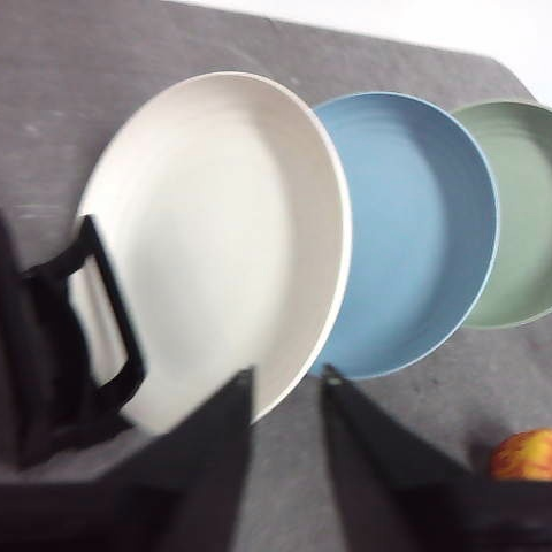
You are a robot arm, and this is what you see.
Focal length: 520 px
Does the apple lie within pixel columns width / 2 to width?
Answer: yes
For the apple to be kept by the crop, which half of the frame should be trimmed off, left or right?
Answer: left
